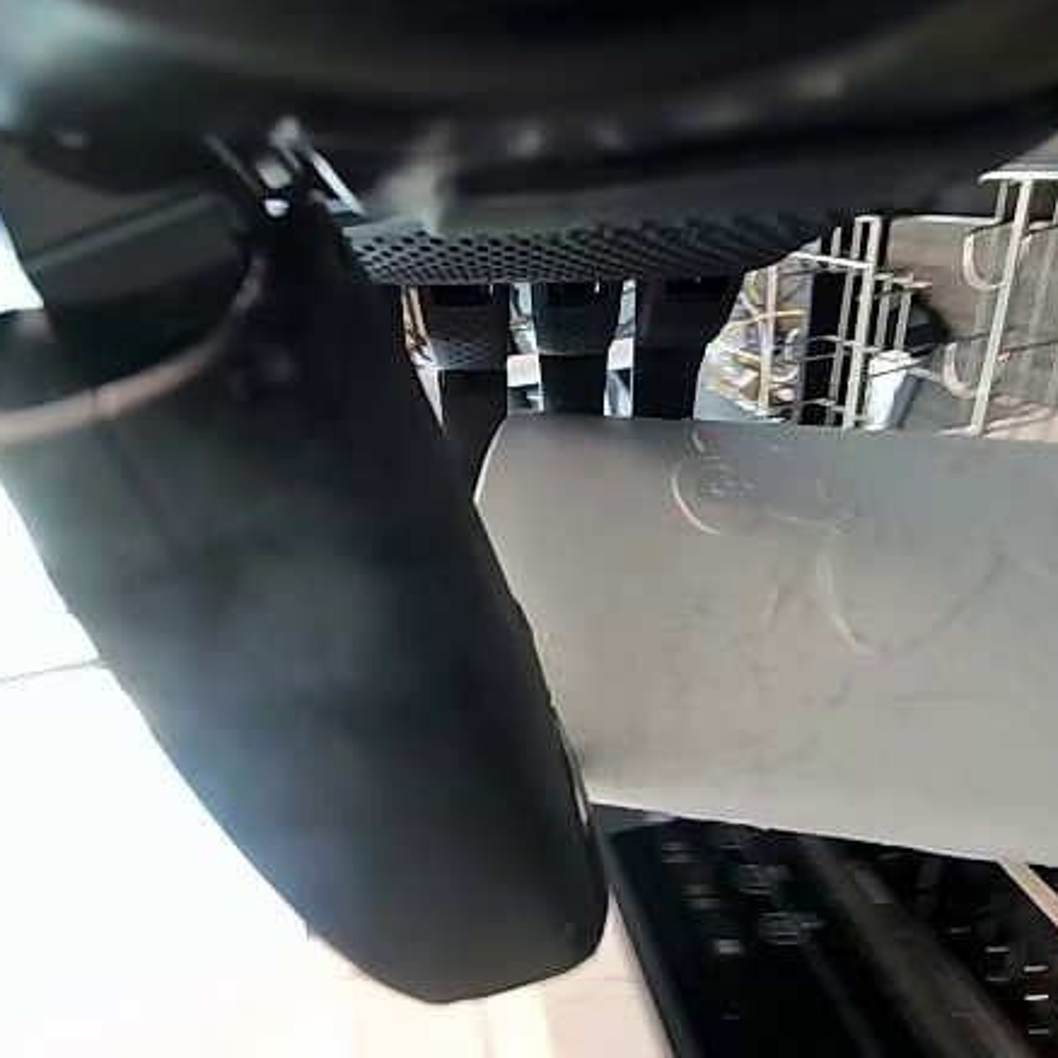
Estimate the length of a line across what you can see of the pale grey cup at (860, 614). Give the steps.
Physical span: about 5.6 cm
Endpoints: (842, 836), (875, 434)
Span in the image = sqrt((875 - 842)^2 + (836 - 434)^2) = 403 px
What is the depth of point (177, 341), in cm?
4.9
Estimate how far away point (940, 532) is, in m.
0.091
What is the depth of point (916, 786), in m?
0.092
